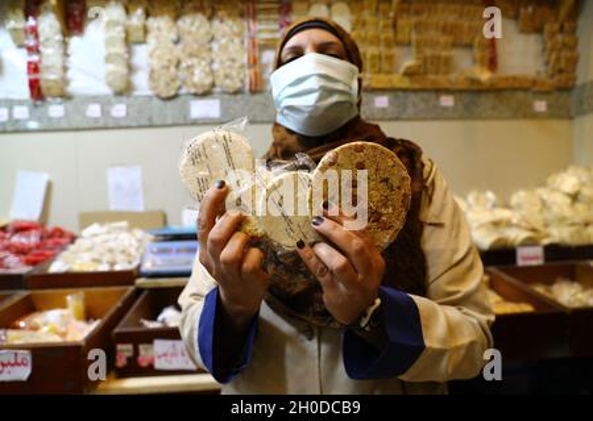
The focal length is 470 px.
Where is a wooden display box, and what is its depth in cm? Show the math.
Position in the image: (78, 279)
Edge pixels: (24, 280), (136, 276)
Size in pixels = √((136 − 24)² + (280 − 276)²) = 112 px
True size ≈ 33.9 cm
Depth = focal length × true size ÷ size in pixels = 470 × 33.9 ÷ 112 = 142.3 cm
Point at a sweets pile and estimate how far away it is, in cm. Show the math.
Position in the image: (103, 249)
Edge pixels: (52, 263), (149, 237)
Size in pixels = √((149 − 52)² + (263 − 237)²) = 100 px
True size ≈ 31.6 cm
Depth = focal length × true size ÷ size in pixels = 470 × 31.6 ÷ 100 = 148.5 cm
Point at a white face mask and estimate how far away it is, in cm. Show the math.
Position in the image: (315, 94)
Edge pixels: (274, 103), (357, 84)
Size in pixels = √((357 − 274)² + (103 − 84)²) = 85 px
True size ≈ 14.9 cm
Depth = focal length × true size ÷ size in pixels = 470 × 14.9 ÷ 85 = 82.4 cm
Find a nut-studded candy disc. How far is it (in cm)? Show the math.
Position in the image: (365, 191)
Edge pixels: (326, 154), (403, 222)
Size in pixels = √((403 − 326)² + (222 − 154)²) = 103 px
True size ≈ 15.2 cm
Depth = focal length × true size ÷ size in pixels = 470 × 15.2 ÷ 103 = 69.4 cm
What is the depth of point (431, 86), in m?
1.35
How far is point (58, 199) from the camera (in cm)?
112.9
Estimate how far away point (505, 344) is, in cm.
130.0
